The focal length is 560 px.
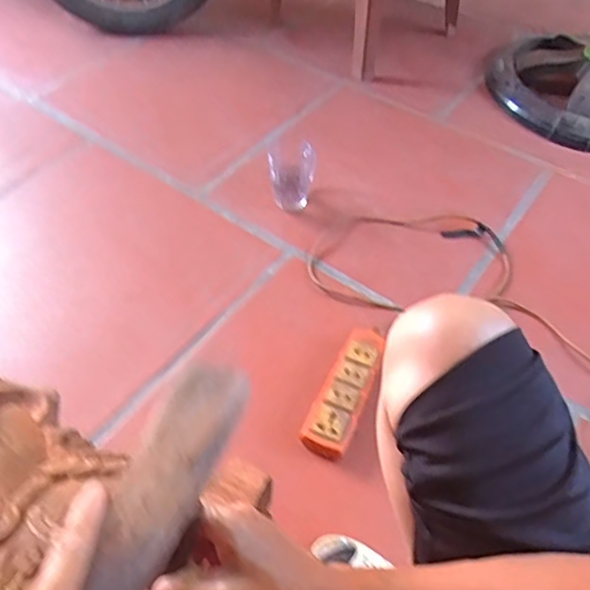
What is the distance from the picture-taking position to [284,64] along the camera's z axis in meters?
1.438

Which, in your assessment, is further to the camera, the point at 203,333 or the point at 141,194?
the point at 141,194

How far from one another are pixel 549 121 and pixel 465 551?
1.094 metres

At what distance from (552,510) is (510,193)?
32.44 inches

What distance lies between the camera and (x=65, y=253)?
100.2 centimetres

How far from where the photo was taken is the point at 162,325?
89.6cm

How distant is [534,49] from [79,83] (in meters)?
1.154

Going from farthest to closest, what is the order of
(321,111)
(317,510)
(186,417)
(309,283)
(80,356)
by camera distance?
(321,111), (309,283), (80,356), (317,510), (186,417)

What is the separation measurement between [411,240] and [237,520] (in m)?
0.711

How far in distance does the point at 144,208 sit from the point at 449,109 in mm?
741

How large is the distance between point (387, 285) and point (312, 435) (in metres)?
0.327

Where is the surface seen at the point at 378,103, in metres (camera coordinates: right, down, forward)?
(0.197, -0.451, 1.323)

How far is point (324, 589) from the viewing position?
0.375 metres

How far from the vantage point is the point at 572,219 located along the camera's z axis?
42.77 inches

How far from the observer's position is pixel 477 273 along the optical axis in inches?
38.51

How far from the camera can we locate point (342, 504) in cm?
72.0

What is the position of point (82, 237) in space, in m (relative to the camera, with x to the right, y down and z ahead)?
(-0.388, -0.106, 1.024)

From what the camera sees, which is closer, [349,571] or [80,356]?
[349,571]

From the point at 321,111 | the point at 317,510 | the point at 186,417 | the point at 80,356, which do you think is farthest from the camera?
the point at 321,111

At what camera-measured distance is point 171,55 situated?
144.9cm

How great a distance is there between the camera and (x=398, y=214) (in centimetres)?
106.4

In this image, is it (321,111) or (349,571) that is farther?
(321,111)

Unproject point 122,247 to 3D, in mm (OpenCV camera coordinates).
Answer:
(-309, -84, 1003)
